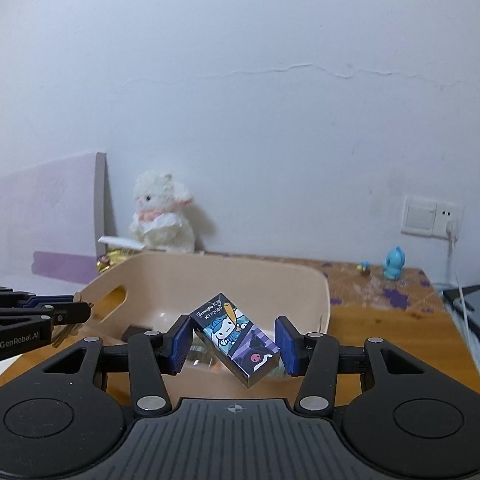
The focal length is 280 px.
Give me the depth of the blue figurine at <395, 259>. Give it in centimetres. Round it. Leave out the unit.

53

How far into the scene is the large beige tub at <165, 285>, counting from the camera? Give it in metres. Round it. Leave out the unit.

0.44

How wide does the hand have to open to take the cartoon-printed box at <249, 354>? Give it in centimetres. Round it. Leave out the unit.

2

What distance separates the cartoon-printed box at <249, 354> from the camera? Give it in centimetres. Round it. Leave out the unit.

12

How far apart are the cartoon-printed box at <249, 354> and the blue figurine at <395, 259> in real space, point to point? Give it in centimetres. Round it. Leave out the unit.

54

